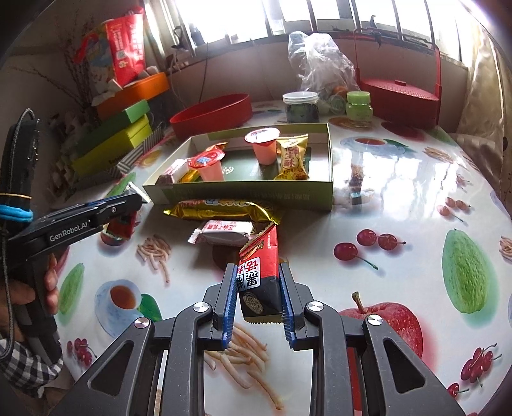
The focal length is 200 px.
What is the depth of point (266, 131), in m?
0.251
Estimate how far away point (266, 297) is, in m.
0.093
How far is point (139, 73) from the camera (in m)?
0.455
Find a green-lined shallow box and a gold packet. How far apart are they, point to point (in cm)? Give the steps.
Green-lined shallow box: at (310, 191), depth: about 17.6 cm
Gold packet: at (194, 208), depth: about 20.3 cm
Difference in the image plane: about 11.6 cm
Depth difference = 20.3 - 17.6 = 2.7 cm
Total distance = sqrt(difference in the image plane^2 + depth difference^2) = sqrt(11.6^2 + 2.7^2) = 11.9 cm
